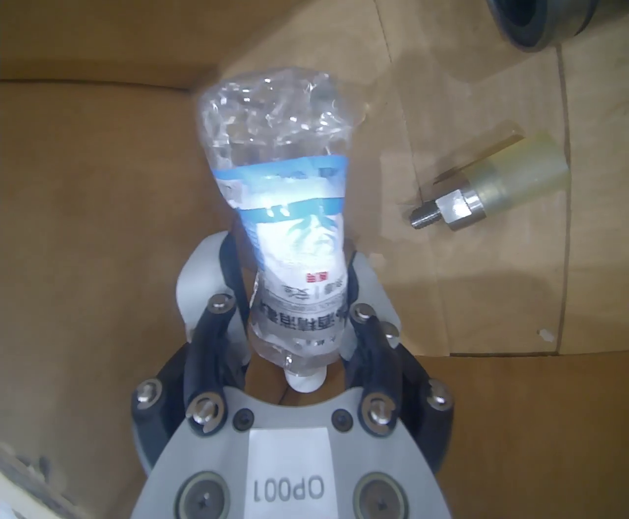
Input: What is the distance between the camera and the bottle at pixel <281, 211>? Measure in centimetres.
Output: Maybe 9 centimetres.
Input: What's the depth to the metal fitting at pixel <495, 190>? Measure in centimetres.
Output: It's 10 centimetres away.
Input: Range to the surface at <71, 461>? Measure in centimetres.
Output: Depth: 7 centimetres.
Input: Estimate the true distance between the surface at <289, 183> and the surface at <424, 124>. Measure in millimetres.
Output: I get 78 millimetres.
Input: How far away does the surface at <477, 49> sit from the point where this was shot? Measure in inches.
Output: It's roughly 3 inches from the lens.
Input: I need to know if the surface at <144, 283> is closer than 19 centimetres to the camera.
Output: yep
